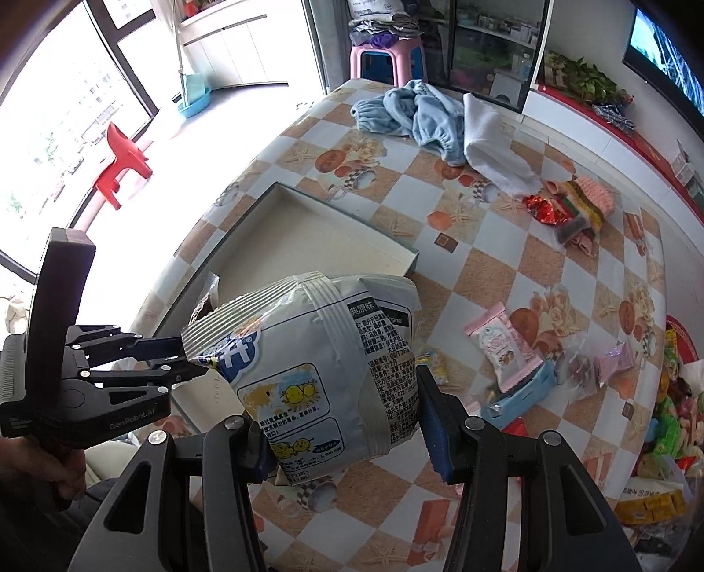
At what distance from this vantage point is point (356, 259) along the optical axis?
0.988 feet

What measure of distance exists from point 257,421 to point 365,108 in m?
0.438

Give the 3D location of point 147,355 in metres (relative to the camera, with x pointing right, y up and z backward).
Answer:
(-0.169, -0.045, -0.171)

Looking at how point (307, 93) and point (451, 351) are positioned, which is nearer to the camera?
point (451, 351)

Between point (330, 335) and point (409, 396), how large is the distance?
0.117 feet

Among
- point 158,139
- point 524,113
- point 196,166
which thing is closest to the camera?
point 524,113

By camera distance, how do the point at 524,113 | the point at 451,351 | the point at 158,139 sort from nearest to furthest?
1. the point at 451,351
2. the point at 524,113
3. the point at 158,139

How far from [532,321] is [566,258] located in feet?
0.375

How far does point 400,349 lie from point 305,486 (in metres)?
0.233

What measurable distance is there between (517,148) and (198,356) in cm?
50.4

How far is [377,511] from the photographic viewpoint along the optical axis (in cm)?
21.3

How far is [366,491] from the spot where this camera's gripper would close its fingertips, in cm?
18.0

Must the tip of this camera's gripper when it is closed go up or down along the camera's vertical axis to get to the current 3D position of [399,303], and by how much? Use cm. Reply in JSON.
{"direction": "up", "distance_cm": 3.5}

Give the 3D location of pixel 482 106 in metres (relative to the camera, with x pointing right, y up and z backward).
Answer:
(0.189, 0.287, -0.293)

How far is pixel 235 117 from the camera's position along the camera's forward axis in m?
1.407

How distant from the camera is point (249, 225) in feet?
1.051

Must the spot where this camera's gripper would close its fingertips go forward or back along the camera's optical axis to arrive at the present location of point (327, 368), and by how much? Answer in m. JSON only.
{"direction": "back", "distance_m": 0.050}

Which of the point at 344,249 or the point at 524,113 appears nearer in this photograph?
the point at 344,249

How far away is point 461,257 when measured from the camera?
0.963ft

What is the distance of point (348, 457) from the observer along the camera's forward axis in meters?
0.084

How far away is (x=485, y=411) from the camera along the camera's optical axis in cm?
22.5

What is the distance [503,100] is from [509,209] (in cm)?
142.7

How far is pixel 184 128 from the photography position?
1.497 meters

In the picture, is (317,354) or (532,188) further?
(532,188)

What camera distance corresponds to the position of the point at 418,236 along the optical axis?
30.7 cm

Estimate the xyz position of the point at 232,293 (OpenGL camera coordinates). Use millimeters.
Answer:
(-147, 8, -304)

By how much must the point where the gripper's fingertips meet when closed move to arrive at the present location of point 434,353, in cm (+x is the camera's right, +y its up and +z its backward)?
(7.8, -1.6, -12.8)
